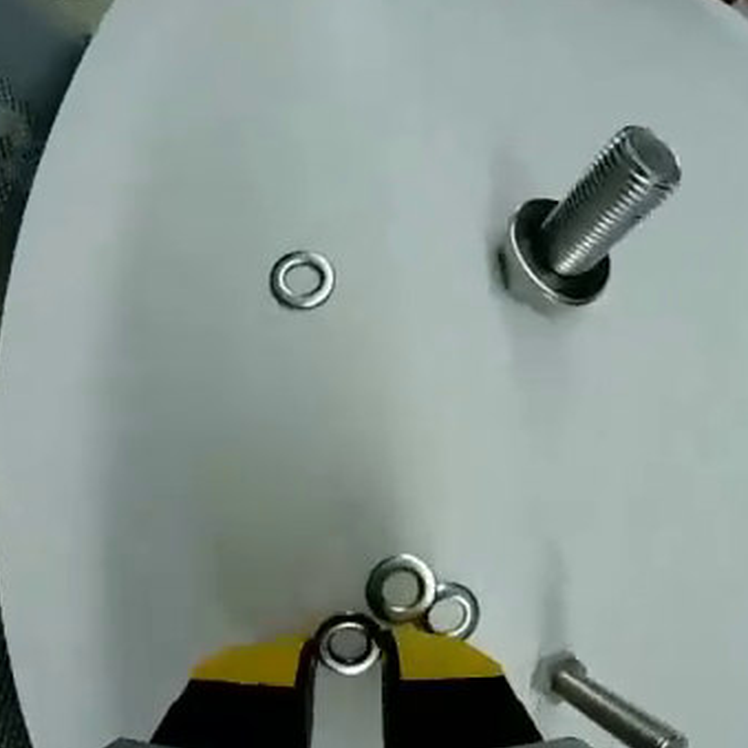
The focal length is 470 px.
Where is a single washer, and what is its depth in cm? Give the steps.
Pixel: (301, 283)
Endpoints: (270, 280), (334, 280)
Size in the image = 334 - 270 = 64 px
True size ≈ 2.0 cm
Depth = focal length * true size / size in the image = 470 * 2.0 / 64 = 14.7 cm
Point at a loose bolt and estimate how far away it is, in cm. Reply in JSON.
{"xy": [610, 709], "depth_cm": 8.5}
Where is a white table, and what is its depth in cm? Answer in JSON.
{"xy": [250, 453], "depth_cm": 13.3}
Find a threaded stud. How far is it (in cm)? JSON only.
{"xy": [592, 221], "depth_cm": 10.1}
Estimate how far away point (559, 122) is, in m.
0.154
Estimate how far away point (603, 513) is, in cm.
13.2
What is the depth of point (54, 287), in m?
0.140
